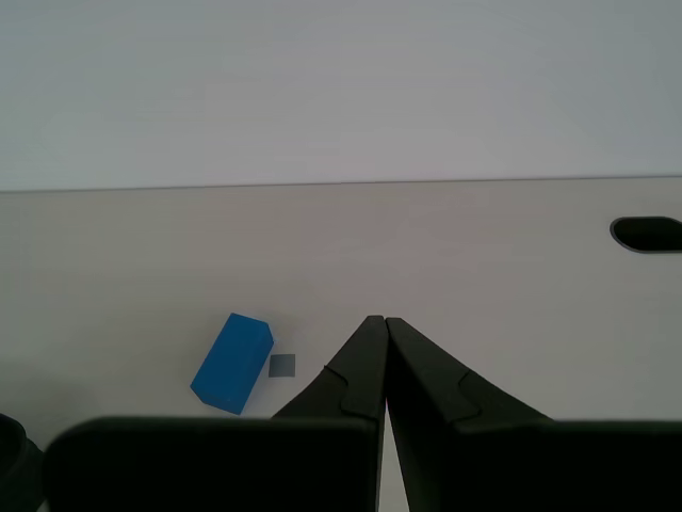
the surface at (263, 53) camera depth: 447 mm
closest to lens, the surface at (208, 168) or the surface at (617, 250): the surface at (617, 250)
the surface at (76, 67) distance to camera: 455 mm
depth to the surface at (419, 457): 71 mm
